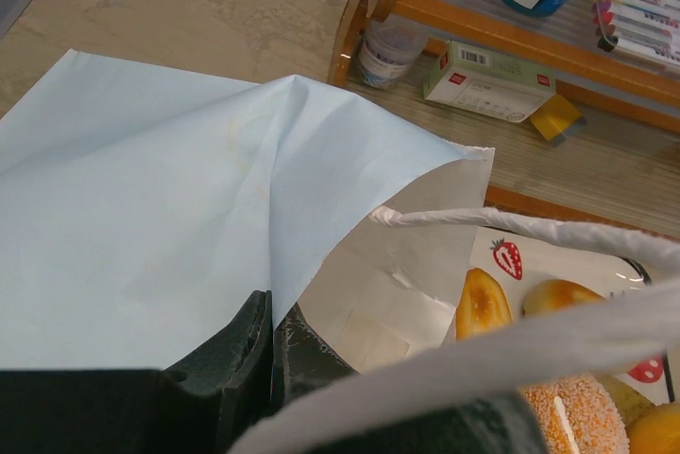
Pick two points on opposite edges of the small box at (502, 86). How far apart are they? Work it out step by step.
Real size ≈ 12.0 cm
Edge pixels: (431, 68), (549, 99)
Apparent size = √((549 - 431)² + (99 - 68)²) = 122 px
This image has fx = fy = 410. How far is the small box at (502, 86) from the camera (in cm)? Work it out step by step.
Distance = focal length · real size / apparent size = 410 · 12.0 / 122 = 40.3 cm
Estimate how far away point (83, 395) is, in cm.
3.2
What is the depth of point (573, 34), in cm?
30.1
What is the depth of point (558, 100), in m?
0.44
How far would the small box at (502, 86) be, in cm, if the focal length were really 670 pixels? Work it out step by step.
Distance = focal length · real size / apparent size = 670 · 12.0 / 122 = 65.9 cm
